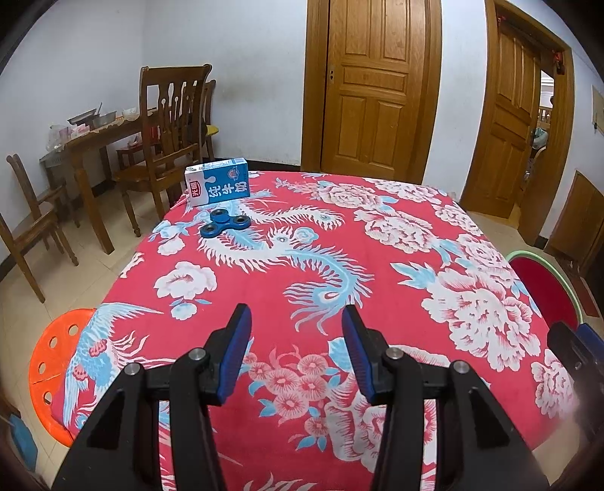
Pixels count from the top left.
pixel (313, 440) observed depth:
11.6 cm
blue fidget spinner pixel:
(224, 224)
